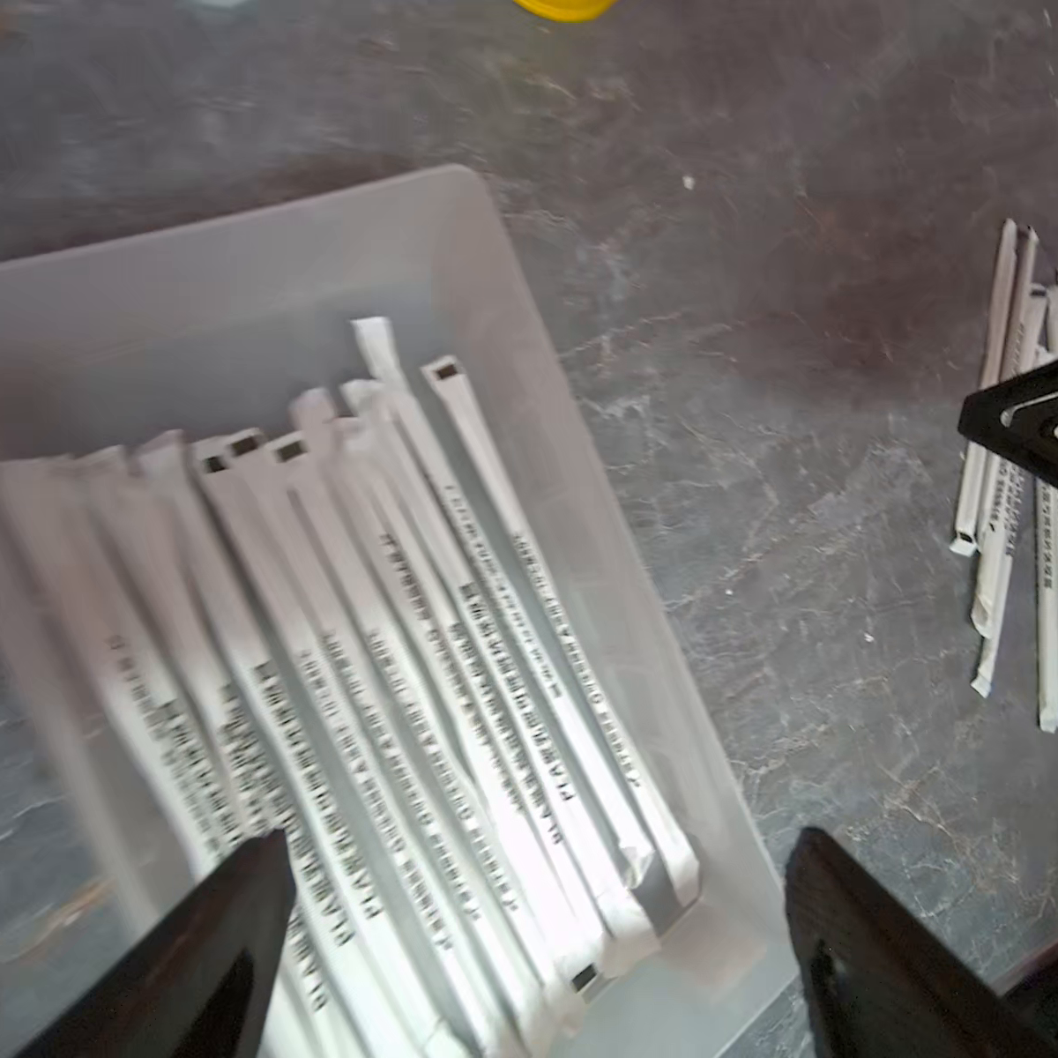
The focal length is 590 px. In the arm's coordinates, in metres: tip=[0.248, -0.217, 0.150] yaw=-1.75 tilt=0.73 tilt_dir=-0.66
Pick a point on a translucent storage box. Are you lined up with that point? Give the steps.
Translucent storage box: pixel (108, 343)
Spot straight below the gripper: (394, 733)
Error right in the picture ~ -0.099 m
Error up in the picture ~ 0.125 m
Picture right, in the arm's axes = (cos(yaw), sin(yaw)) = (cos(-1.75), sin(-1.75)) = (-0.178, -0.984)
Picture up, in the arm's axes = (-sin(yaw), cos(yaw)) = (0.984, -0.178)
Move = error right * picture right + error up * picture up = -0.099 * (-0.178, -0.984) + 0.125 * (0.984, -0.178) = (0.141, 0.075) m
New position = tip + move = (0.248, -0.217) + (0.141, 0.075) = (0.389, -0.142) m
Length of the move = sqrt(0.141**2 + 0.075**2) = 0.160 m
Lined up (within 0.02 m)? 0.160 >= 0.02, so no
